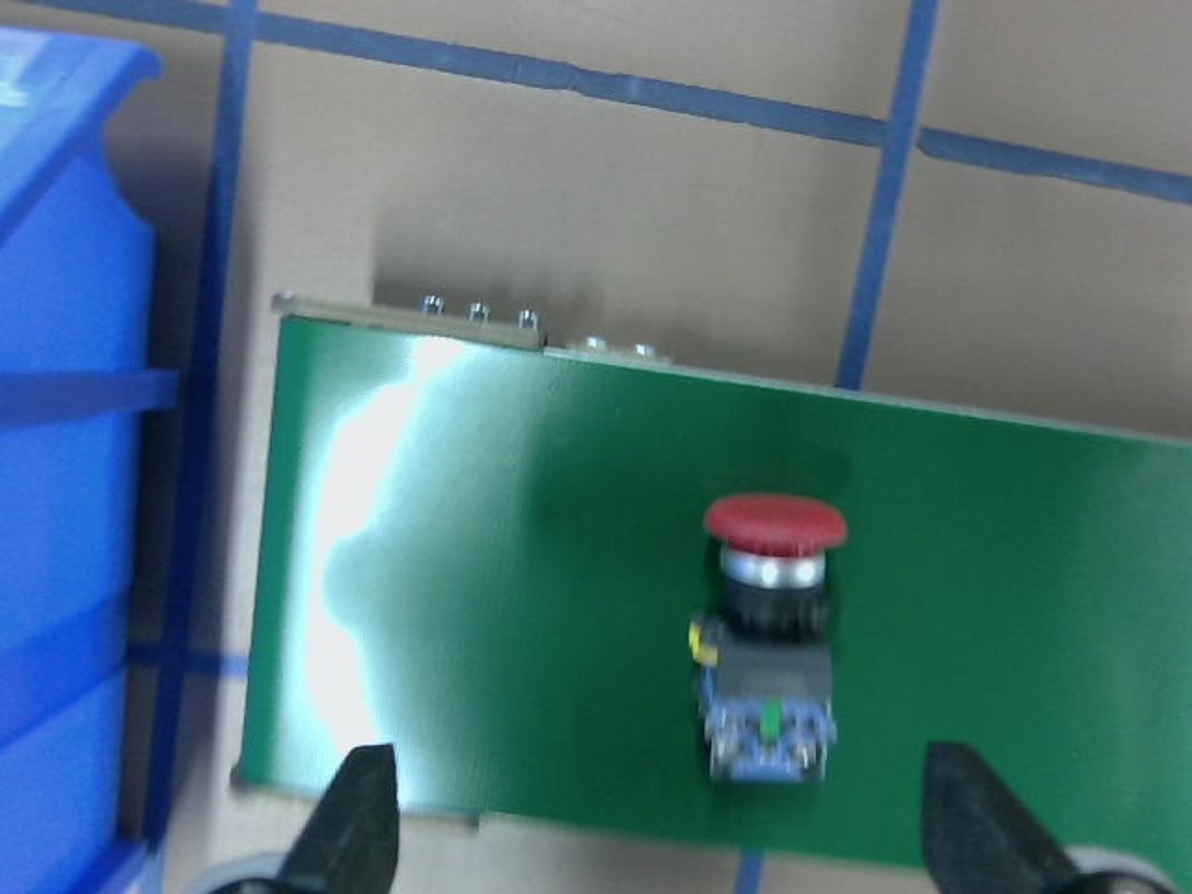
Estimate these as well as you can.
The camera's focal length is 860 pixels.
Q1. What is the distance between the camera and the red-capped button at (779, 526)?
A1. 0.252 meters

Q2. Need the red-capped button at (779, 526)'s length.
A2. 0.042 meters

